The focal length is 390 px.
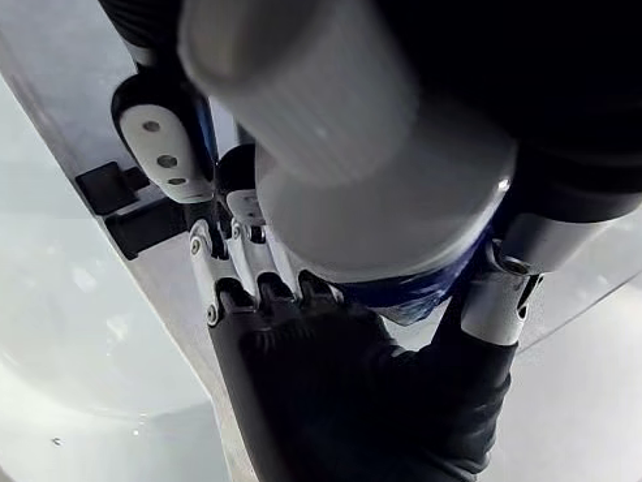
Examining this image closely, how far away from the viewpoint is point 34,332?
1.133 feet

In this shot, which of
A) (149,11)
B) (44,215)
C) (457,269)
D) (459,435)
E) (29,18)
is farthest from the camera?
(29,18)

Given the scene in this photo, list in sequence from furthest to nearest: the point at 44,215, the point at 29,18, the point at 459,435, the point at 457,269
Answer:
1. the point at 29,18
2. the point at 44,215
3. the point at 459,435
4. the point at 457,269

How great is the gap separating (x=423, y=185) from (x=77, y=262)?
362 mm

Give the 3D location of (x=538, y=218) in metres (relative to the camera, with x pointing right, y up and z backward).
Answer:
(0.045, 0.005, -0.079)

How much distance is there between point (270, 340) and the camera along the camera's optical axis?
0.440 feet

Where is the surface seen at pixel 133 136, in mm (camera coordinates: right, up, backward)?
(-45, 25, -98)

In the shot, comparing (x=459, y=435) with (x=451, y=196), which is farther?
(x=459, y=435)

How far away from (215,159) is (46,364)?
0.337 meters

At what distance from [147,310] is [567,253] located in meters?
0.380

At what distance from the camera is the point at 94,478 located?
1.206 feet

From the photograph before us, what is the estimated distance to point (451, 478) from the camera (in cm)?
11.0

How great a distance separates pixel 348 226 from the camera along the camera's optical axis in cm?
7.4

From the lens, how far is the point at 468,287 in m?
0.102

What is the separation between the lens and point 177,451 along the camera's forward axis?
0.423m

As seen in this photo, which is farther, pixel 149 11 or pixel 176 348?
pixel 176 348

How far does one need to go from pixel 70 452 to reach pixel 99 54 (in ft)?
1.248

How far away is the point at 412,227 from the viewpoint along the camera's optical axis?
7.2 centimetres

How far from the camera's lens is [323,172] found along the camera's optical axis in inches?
2.73

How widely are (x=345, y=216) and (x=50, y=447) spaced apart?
1.337ft

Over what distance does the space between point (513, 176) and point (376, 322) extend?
82mm

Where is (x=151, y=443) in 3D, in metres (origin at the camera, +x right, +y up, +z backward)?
(-0.171, -0.204, -0.418)

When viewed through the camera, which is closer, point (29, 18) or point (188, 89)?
point (188, 89)
